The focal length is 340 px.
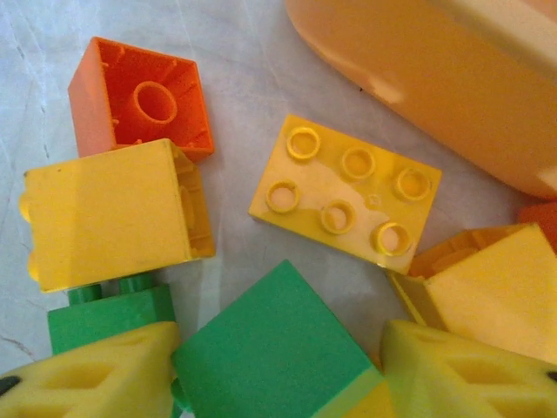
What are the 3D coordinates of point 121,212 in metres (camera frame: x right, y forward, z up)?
(-0.038, 0.084, 0.000)

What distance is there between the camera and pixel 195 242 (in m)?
0.101

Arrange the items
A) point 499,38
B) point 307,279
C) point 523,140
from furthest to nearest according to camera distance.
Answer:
point 307,279 > point 523,140 > point 499,38

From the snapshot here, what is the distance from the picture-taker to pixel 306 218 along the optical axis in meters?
0.095

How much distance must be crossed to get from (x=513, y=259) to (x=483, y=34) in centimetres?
5.1

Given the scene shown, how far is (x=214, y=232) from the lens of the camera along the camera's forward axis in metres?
0.115

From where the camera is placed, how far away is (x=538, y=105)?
73 millimetres

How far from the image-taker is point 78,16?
4.90 inches

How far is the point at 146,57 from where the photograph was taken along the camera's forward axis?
100 millimetres

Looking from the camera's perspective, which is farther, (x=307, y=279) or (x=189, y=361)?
(x=307, y=279)

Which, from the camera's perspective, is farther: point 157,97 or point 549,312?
point 157,97

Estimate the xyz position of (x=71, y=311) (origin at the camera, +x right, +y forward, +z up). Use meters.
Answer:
(-0.058, 0.097, -0.029)

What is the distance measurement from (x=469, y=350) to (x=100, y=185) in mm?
93

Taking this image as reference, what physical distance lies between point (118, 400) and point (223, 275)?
5.5 centimetres

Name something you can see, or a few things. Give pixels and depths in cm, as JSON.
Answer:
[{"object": "green brick", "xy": [270, 335], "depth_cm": 7.7}]

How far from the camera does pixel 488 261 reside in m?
0.081

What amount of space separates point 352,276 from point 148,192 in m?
0.068

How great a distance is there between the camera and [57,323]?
0.097 m
